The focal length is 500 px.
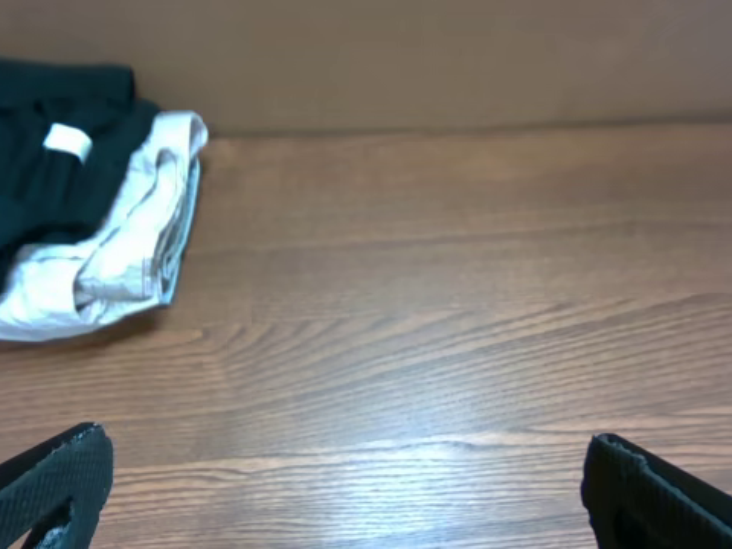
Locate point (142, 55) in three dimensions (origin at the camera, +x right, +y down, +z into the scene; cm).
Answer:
(-22.4, -21.9, 48.6)

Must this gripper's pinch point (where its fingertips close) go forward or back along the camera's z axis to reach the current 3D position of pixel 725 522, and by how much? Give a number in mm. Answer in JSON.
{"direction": "back", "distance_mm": 31}

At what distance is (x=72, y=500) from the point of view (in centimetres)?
8.1

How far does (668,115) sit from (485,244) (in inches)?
13.49

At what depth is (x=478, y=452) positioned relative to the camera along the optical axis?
432 mm

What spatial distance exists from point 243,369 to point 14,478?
0.393 m

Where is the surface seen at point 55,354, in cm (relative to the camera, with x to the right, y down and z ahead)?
(-28.6, 7.4, 44.3)

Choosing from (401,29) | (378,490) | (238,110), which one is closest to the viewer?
(378,490)

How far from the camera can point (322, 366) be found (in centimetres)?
46.0

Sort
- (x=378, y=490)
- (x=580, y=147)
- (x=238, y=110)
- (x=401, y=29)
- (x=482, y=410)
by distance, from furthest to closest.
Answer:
(x=580, y=147) > (x=238, y=110) > (x=401, y=29) > (x=482, y=410) > (x=378, y=490)

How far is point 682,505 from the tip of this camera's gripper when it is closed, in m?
0.054

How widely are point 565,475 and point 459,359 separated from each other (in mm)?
132

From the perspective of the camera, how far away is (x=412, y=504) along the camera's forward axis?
40.6 centimetres

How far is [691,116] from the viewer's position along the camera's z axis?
0.673m

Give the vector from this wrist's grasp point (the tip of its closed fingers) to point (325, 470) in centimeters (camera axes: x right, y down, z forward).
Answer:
(-3.0, 13.0, 31.8)

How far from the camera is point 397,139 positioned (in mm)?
622

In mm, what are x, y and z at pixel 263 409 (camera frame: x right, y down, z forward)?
(-91, 119, 435)

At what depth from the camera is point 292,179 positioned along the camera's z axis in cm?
57.4

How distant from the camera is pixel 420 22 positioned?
19.12 inches

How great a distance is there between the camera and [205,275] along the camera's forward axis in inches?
19.67

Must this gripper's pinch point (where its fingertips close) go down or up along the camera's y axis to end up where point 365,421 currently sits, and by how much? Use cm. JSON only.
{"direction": "down", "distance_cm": 9.6}

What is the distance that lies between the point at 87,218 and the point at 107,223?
18 millimetres

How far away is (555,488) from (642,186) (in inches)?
15.35

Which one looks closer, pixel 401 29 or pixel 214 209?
pixel 401 29

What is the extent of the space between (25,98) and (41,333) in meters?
0.222

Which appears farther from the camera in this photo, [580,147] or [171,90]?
[580,147]
